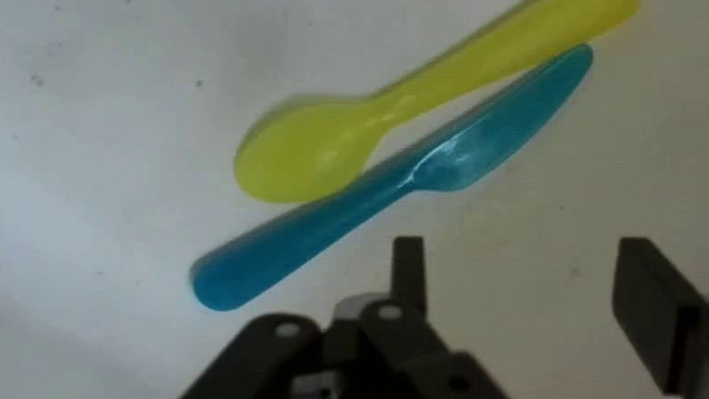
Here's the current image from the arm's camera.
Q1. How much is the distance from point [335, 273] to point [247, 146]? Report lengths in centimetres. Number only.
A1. 6.2

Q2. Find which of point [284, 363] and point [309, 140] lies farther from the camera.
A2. point [309, 140]

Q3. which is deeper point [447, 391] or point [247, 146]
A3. point [247, 146]

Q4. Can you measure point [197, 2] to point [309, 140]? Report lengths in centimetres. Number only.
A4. 6.0

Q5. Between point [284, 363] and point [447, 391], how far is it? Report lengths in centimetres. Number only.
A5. 2.9

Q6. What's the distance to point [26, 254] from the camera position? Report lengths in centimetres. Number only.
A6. 24.8

